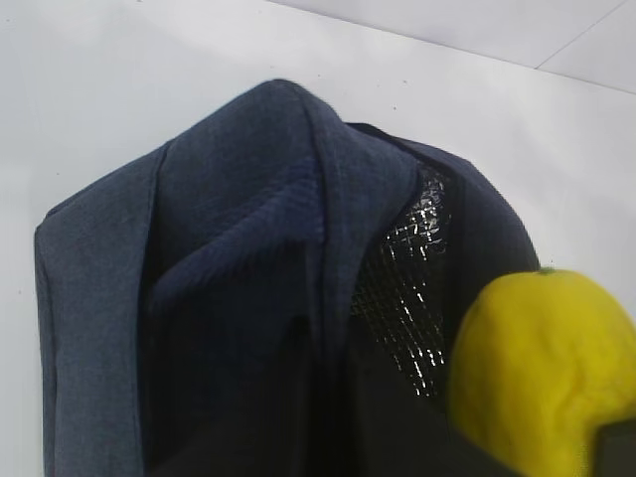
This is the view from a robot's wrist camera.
[request] Give the 3D distance separating the point at (269, 452) and the point at (325, 24). Say it as you would aloud.
[reply] eighteen inches
[request] how far away is the point at (596, 60) from the camera in this shot
Say it as you would aloud.
[reply] twenty-three inches
[request] Which one is farther, camera-wise: the point at (269, 452) or the point at (298, 41)?
[reply] the point at (298, 41)
[request] Check whether the distance from the camera to the point at (195, 43) exceeds 7 inches.
[reply] yes
[request] Give the depth of the point at (23, 376) relative to the camera. Say it as you would aloud.
[reply] ten inches
[request] How far away does the point at (325, 24) sit from the point where this was shot? Say it as you would aloud.
[reply] eighteen inches
[request] What distance separates the point at (514, 180) from the camera? Say it as you would aloud.
[reply] twenty inches
[request] How far apart, point to point, are the point at (195, 43) and the point at (23, 376)? Say it as you would aloud.
[reply] ten inches
